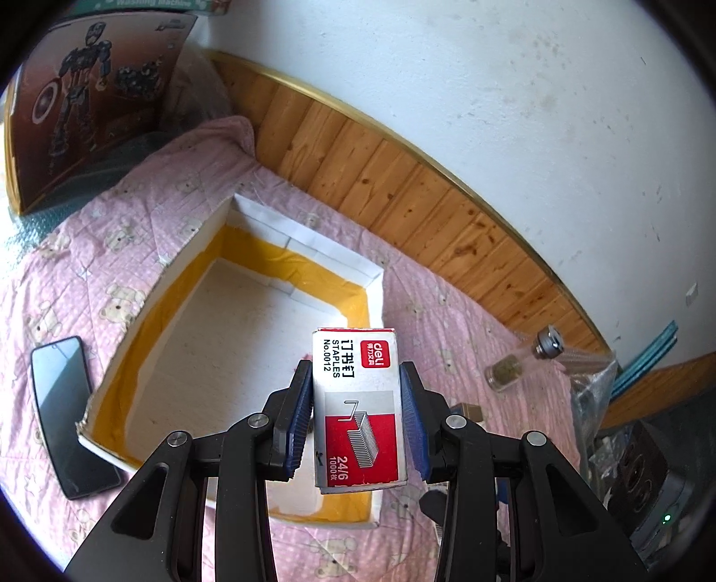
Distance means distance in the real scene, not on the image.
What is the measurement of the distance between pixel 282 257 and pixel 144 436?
280 millimetres

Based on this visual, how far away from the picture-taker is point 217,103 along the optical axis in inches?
18.41

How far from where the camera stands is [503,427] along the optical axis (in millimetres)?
478

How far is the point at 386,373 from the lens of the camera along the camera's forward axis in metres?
0.114

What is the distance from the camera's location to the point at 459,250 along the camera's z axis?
64.7 centimetres

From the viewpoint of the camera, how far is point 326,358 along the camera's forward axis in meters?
0.113

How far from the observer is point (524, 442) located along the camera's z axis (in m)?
0.064

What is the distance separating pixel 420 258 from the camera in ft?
2.246

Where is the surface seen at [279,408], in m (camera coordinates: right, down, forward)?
(-0.025, 0.038, 0.086)

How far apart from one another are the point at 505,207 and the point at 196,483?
68.6cm

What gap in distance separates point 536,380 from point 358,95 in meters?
0.886

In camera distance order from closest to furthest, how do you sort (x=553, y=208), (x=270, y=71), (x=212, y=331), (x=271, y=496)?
1. (x=271, y=496)
2. (x=212, y=331)
3. (x=270, y=71)
4. (x=553, y=208)

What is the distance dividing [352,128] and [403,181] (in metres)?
0.162

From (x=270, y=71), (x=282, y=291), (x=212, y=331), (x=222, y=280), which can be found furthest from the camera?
(x=270, y=71)

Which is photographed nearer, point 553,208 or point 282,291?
point 282,291

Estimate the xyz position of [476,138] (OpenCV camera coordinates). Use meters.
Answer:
(0.257, -0.334, 0.472)

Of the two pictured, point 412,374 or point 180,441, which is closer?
point 180,441

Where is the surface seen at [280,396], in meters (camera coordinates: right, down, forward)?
(-0.026, 0.036, 0.092)

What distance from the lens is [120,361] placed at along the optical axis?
0.485 ft

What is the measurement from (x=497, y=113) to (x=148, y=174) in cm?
69.9

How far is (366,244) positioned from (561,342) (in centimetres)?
48.0

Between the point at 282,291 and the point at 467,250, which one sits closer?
the point at 282,291

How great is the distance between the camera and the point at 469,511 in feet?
0.143
